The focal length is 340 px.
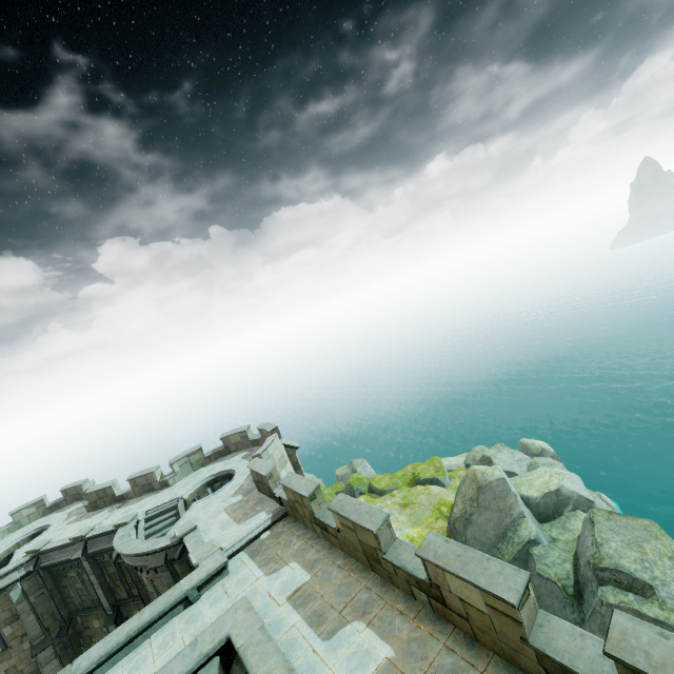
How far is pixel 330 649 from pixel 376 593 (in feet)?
5.63

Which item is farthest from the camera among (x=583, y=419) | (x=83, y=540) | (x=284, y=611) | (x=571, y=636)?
(x=583, y=419)

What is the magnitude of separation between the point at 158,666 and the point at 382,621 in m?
6.77

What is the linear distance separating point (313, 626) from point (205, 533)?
320 inches

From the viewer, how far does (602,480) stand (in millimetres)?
38156

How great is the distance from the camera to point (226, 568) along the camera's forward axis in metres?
12.4

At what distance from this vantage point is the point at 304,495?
1206 cm

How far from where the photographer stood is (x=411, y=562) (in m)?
8.45

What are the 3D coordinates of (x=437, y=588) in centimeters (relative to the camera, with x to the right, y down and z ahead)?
(227, 568, 762)

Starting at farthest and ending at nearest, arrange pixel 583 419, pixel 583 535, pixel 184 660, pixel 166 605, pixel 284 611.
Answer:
pixel 583 419, pixel 583 535, pixel 166 605, pixel 284 611, pixel 184 660

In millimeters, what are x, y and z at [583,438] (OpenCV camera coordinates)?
(32977, 13570, 45000)

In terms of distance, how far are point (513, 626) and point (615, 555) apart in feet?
47.4

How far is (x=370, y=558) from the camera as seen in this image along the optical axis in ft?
32.2

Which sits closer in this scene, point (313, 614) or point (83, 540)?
point (313, 614)

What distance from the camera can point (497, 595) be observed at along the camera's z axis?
609 centimetres

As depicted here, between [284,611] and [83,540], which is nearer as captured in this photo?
[284,611]

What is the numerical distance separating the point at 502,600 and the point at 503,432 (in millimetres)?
57671

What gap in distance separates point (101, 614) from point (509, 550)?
2490cm

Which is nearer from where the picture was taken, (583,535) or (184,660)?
(184,660)

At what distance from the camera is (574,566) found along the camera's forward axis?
1739 cm

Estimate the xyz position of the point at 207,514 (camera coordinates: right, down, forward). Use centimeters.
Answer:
(-644, 886, 1683)

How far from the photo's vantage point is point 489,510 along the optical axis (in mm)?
21078

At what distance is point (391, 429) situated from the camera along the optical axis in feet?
228
